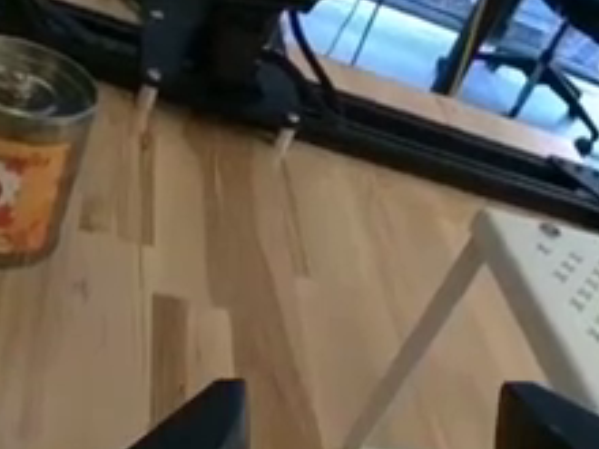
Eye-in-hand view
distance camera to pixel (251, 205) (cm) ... 59
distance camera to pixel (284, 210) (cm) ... 60
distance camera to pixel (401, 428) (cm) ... 47
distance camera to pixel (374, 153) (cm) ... 71
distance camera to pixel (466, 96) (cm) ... 326
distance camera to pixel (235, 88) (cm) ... 67
